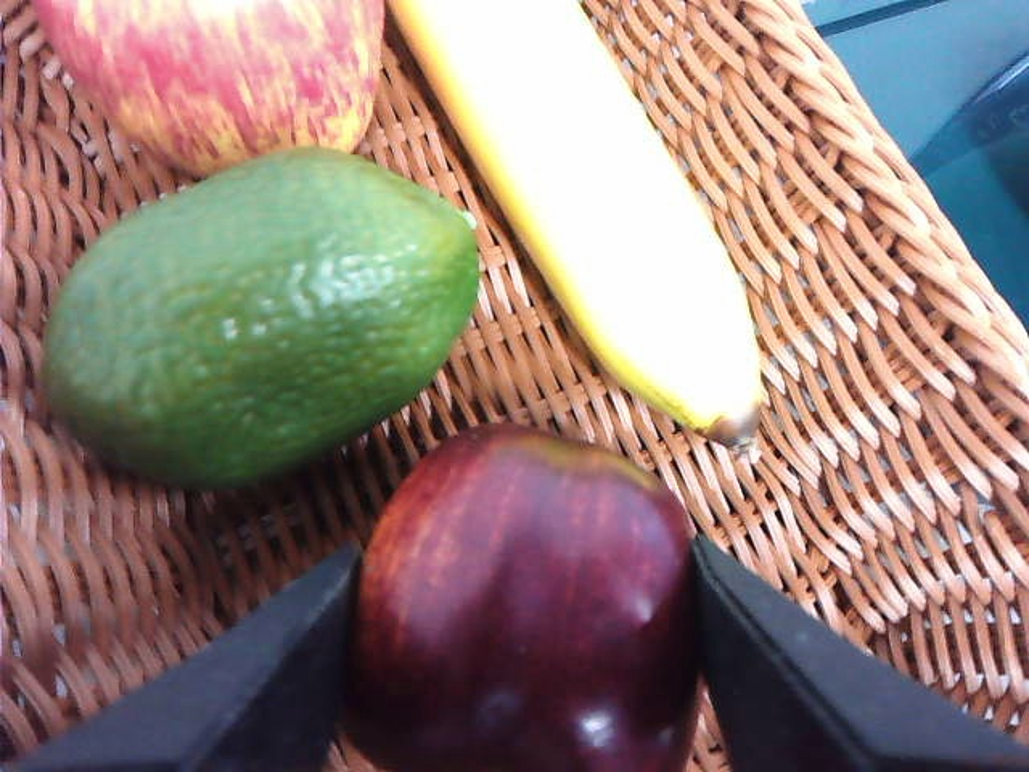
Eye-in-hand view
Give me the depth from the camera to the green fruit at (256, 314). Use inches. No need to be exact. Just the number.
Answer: 5
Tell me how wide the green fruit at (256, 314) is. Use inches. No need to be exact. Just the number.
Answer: 2
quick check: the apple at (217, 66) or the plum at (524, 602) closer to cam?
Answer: plum
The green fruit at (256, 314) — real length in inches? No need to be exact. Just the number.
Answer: 3
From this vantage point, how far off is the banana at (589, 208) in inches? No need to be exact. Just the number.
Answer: 6
